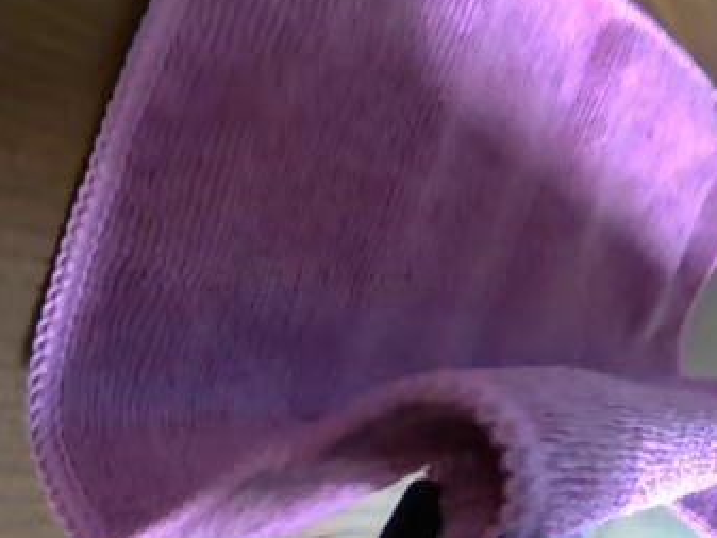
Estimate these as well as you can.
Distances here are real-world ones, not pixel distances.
- How far is the spot at [88, 464] away from the spot at [220, 90]? Reply in plain English.
- approx 7.2 centimeters
- How far is the spot at [715, 28] away from the spot at [232, 292]? Reply in plain English.
- approx 22.2 centimeters
- How far is the spot at [701, 11] away from the spot at [688, 175]? Reply in plain English.
- approx 6.1 centimeters
- Which is at less depth: the spot at [249, 120] or the spot at [715, 28]? Reply in plain English.
- The spot at [249, 120].
